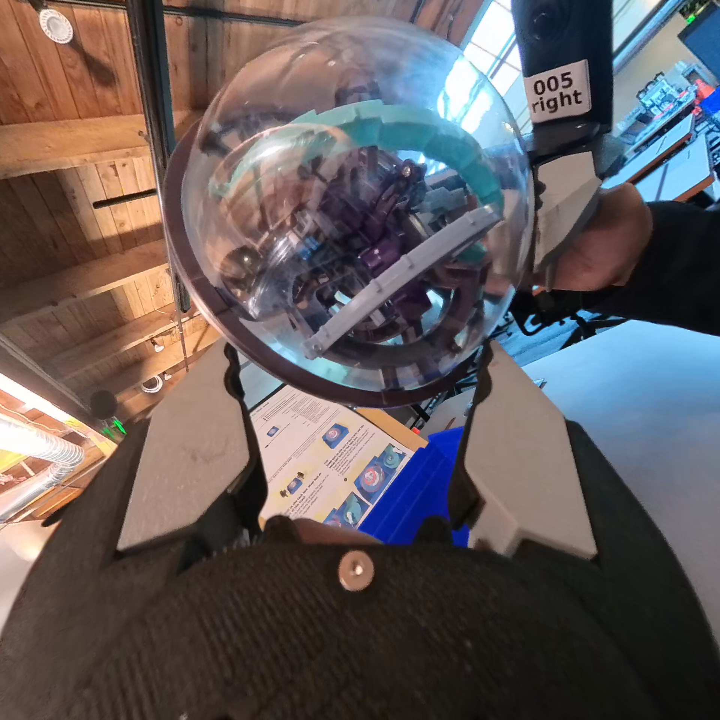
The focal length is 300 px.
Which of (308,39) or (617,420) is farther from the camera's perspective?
(617,420)

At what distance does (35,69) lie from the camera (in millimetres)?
1661

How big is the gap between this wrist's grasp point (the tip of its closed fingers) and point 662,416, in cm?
45.7

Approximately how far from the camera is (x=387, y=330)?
11.0 centimetres

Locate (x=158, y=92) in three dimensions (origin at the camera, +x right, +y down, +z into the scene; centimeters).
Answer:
(-117.8, -156.4, 176.5)

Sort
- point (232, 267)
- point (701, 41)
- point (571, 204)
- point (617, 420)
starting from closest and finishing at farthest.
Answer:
point (232, 267)
point (571, 204)
point (617, 420)
point (701, 41)

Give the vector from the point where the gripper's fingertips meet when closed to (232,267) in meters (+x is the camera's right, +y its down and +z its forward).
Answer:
(-0.043, -0.016, -0.051)

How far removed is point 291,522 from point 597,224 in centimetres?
25.4

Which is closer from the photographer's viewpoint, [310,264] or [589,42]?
[310,264]

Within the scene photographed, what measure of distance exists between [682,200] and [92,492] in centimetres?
183.0

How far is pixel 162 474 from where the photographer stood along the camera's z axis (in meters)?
0.069

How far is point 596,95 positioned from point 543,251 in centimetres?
15.1

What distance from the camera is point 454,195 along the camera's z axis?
107mm

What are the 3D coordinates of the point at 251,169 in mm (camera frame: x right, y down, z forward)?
(-36, -63, 100)

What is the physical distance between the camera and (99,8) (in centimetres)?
165.0

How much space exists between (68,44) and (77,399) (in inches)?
139.08

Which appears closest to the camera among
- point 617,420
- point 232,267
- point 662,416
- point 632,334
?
point 232,267

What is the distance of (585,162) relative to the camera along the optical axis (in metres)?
0.157

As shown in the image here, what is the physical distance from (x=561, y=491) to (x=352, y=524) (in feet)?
1.829

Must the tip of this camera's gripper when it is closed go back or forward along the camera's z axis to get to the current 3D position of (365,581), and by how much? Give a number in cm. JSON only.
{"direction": "back", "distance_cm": 10.1}

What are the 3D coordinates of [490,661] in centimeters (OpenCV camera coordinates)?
(1.8, 4.1, 4.1)

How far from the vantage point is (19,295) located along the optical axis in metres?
2.484

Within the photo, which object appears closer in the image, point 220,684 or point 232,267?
point 220,684

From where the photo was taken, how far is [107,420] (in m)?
4.647

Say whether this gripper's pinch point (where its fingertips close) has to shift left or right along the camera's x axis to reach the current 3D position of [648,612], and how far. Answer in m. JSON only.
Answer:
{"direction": "right", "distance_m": 0.047}

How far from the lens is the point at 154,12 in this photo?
4.855 ft

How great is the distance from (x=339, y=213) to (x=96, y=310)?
173.84 inches
